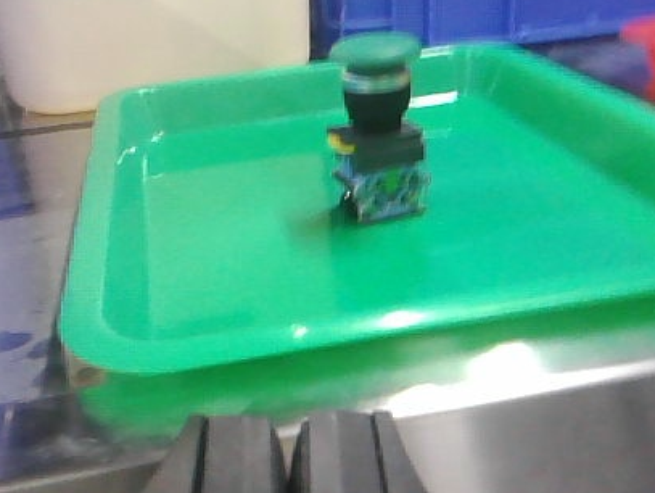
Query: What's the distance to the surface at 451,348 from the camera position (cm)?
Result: The estimated depth of the surface at 451,348 from the camera is 22.4 cm.
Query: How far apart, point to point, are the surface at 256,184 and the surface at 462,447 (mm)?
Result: The distance separating the surface at 256,184 and the surface at 462,447 is roughly 232 mm.
